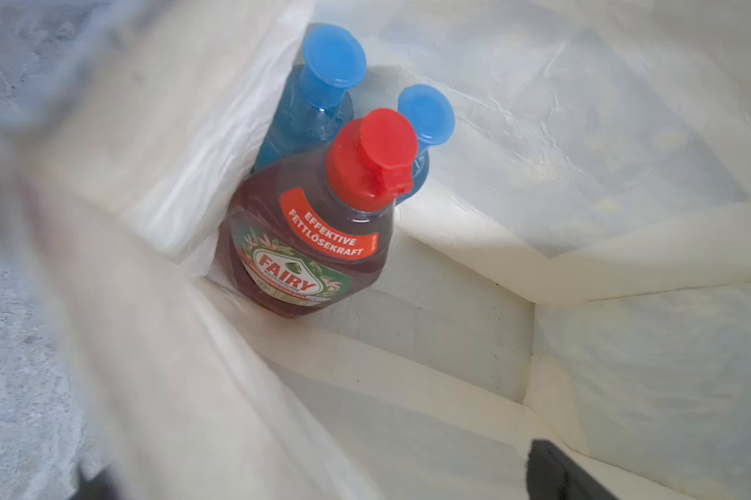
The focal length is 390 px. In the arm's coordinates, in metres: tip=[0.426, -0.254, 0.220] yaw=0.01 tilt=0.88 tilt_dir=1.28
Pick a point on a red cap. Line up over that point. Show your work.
Red cap: at (387, 141)
Spot straight below the gripper: (248, 414)
Error right in the image ≈ 0.014 m
Error up in the image ≈ 0.085 m
Image right, in the arm's axes = (cos(yaw), sin(yaw)) = (cos(0.01), sin(0.01)) = (1.000, 0.010)
Image up, in the arm's axes = (-sin(yaw), cos(yaw)) = (-0.010, 1.000)
Move = error right * image right + error up * image up = 0.014 * (1.000, 0.010) + 0.085 * (-0.010, 1.000) = (0.013, 0.085) m
New position = tip + move = (0.426, -0.254) + (0.013, 0.085) = (0.439, -0.169) m
Distance to move = sqrt(0.013^2 + 0.085^2) = 0.086 m
Lined up to begin with (within 0.02 m)? 0.086 >= 0.02, so no
